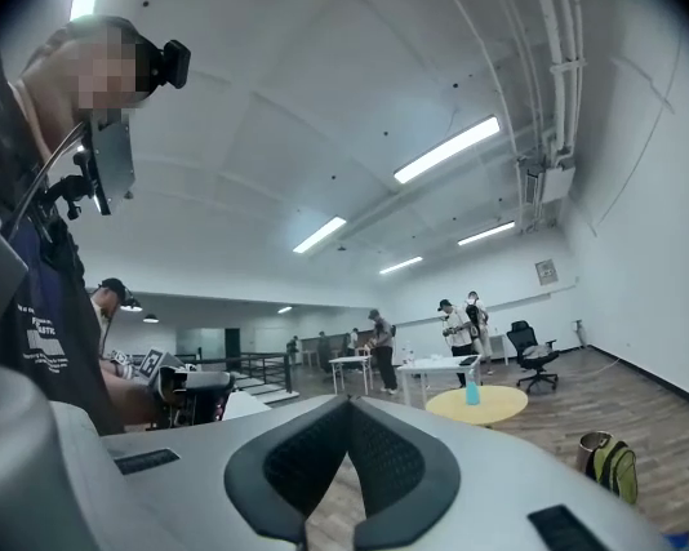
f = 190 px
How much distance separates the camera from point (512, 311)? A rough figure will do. 4.3 meters.
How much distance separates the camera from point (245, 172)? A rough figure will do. 3.1 meters.
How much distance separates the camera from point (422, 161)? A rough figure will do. 2.1 meters.
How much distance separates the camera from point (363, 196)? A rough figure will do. 3.9 meters.
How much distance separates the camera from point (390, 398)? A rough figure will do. 3.5 meters.
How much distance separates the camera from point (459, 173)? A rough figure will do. 3.0 meters.
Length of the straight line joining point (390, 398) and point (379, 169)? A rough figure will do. 4.4 meters.
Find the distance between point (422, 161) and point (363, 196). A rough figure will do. 2.0 meters.
